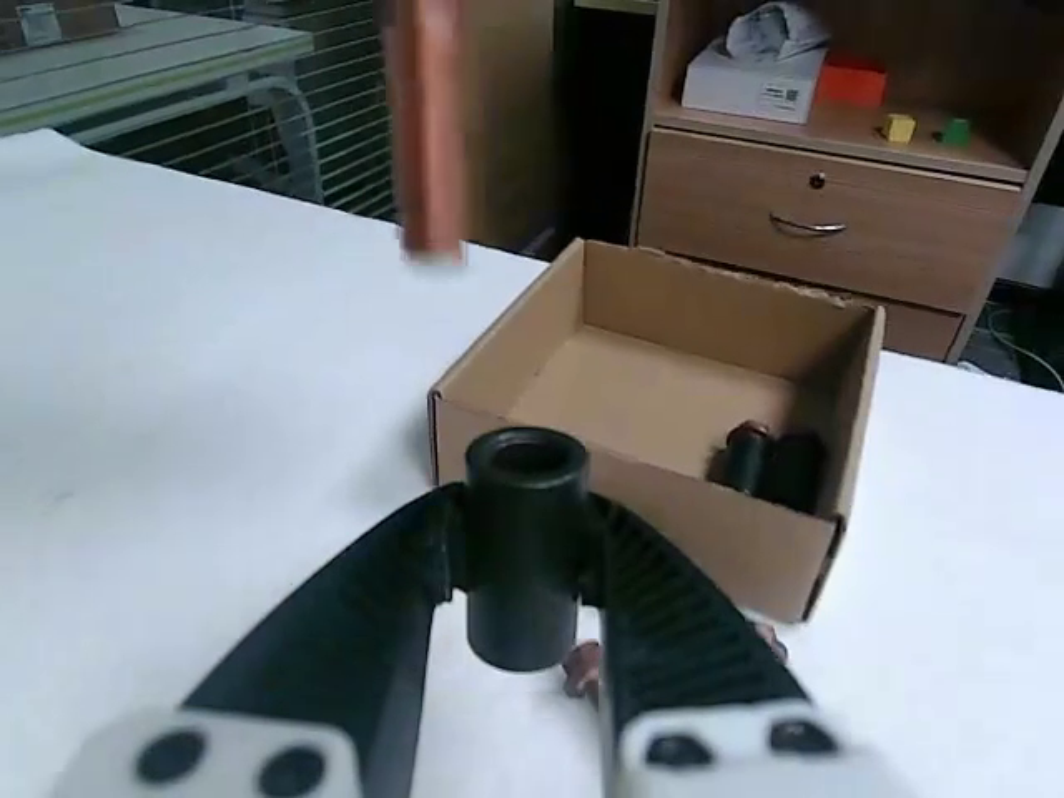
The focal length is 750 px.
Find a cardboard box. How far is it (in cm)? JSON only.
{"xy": [640, 353], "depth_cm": 39.4}
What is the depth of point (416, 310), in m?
0.42
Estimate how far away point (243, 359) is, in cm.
37.4
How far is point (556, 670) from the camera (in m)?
0.24
